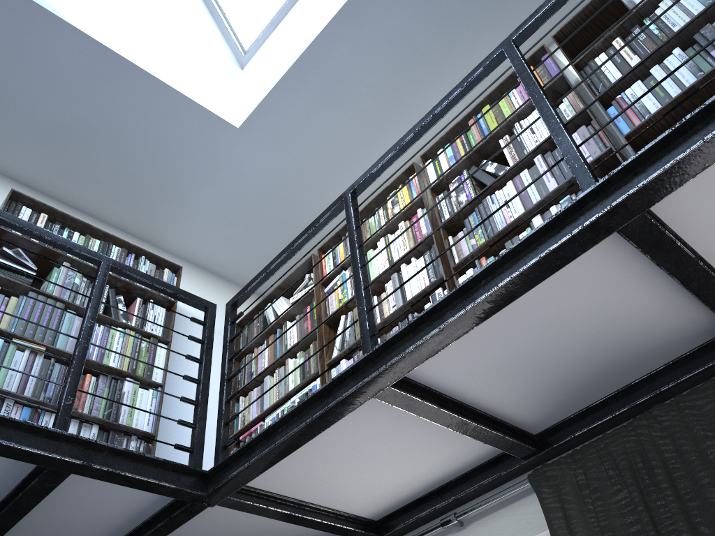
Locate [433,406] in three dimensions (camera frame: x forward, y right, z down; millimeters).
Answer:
(2011, 246, 531)

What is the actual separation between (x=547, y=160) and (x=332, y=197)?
1702 mm

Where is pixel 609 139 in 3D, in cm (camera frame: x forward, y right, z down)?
(245, 100, -41)

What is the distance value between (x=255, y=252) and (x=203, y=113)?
1153 millimetres

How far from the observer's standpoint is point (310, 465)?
2347 mm

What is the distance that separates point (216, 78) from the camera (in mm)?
3816

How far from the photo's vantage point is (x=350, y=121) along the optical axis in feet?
12.1

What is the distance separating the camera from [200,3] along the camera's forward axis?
13.1ft

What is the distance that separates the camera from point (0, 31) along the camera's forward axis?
3.11 metres

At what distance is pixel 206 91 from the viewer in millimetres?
3635

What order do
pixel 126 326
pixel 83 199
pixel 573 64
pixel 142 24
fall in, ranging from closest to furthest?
pixel 573 64
pixel 126 326
pixel 142 24
pixel 83 199

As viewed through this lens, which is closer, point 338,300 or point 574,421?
point 574,421

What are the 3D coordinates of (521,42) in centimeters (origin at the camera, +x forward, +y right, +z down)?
(210, 55, -68)

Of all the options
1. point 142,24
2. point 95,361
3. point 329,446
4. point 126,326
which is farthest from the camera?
point 142,24

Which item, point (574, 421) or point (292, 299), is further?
point (292, 299)

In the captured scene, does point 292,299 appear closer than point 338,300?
No

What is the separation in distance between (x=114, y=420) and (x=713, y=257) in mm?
2611

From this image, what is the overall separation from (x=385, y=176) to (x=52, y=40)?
2.02 meters

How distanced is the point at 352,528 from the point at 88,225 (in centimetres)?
220

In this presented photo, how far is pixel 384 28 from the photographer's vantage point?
3.30 metres

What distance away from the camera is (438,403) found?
208 centimetres

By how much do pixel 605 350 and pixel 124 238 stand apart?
315 cm

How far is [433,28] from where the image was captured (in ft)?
10.9
